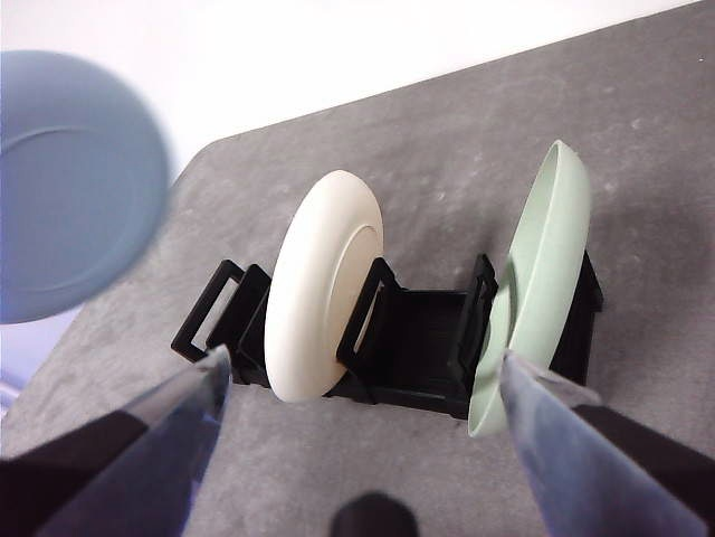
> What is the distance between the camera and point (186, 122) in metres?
Around 1.056 metres.
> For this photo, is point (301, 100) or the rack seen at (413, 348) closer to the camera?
The rack seen at (413, 348).
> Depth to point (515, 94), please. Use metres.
0.639 metres, roughly.
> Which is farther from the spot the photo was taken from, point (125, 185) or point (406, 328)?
Looks like point (406, 328).
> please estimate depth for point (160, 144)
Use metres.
It's roughly 0.288 metres from the lens.
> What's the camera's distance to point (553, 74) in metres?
Estimated at 0.625 metres.
